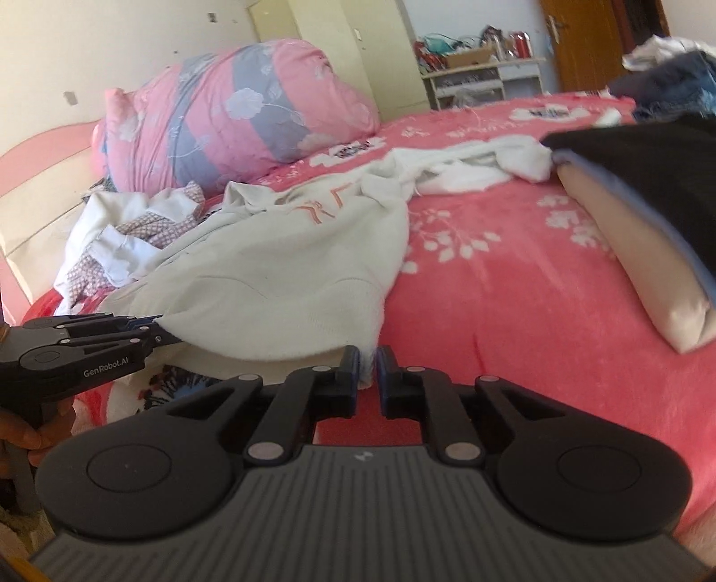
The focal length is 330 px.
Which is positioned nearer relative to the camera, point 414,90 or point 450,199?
point 450,199

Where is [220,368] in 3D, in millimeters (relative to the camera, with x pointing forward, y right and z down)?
(184, -86, 55)

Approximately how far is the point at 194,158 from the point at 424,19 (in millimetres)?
2121

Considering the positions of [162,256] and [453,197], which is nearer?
[453,197]

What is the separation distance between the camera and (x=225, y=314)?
0.187 m

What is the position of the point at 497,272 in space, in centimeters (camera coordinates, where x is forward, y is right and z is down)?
(21.8, 9.2, -0.3)

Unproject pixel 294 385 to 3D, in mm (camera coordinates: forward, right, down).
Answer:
(85, -18, 29)

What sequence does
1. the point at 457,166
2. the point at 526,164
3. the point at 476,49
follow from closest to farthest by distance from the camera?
the point at 526,164 → the point at 457,166 → the point at 476,49

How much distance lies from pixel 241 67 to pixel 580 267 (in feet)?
3.557

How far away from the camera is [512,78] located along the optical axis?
173.9 cm

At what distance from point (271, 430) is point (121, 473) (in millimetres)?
34

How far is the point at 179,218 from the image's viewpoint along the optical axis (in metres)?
0.699

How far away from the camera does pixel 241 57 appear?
0.890 meters

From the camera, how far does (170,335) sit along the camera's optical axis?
18.1cm

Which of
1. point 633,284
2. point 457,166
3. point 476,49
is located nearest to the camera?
point 633,284

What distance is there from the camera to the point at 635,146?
163 millimetres

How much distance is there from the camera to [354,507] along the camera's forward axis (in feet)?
0.143

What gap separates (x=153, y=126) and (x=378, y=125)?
2.480 feet

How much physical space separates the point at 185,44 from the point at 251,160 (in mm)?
1317

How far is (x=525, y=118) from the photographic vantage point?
2.245 feet

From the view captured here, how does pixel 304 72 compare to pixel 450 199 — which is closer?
pixel 450 199

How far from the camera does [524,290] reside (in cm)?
19.2

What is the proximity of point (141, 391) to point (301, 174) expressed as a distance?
2.270ft
